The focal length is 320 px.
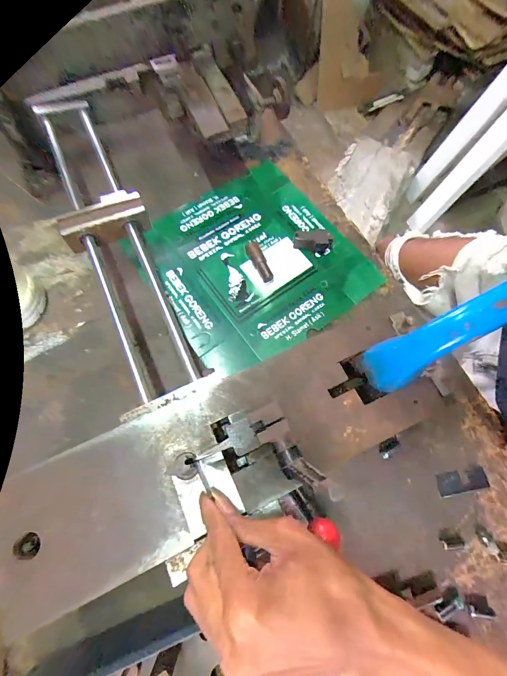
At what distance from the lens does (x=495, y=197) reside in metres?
1.394

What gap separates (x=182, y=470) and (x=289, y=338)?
0.754 feet

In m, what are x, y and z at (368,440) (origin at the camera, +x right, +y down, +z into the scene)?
(0.100, 0.089, 0.276)

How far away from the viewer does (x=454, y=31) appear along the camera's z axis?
4.905 ft

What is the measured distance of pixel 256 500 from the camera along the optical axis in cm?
25.8

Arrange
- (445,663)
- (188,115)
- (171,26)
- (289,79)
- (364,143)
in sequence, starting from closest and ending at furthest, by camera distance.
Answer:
(445,663) < (171,26) < (188,115) < (364,143) < (289,79)

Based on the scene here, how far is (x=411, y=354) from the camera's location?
0.270m

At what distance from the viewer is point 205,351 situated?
0.426m

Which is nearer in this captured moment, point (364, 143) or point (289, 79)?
point (364, 143)

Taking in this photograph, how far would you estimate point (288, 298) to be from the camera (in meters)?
0.455

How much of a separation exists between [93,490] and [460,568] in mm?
393

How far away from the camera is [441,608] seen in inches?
13.08

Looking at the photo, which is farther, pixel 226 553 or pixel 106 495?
pixel 106 495

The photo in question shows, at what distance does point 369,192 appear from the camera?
1.431 m

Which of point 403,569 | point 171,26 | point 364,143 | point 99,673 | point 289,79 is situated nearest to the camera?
point 99,673

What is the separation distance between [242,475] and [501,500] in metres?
0.329

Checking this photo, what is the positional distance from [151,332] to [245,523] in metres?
0.287

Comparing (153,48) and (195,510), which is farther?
(153,48)

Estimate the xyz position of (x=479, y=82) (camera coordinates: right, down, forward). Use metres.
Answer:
(1.069, -1.211, 1.505)

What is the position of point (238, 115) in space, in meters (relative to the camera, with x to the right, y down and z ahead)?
(-0.020, -0.289, 0.412)

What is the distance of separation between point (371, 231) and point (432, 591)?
4.146ft

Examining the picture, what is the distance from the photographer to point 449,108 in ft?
5.180

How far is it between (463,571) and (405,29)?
2.358 metres
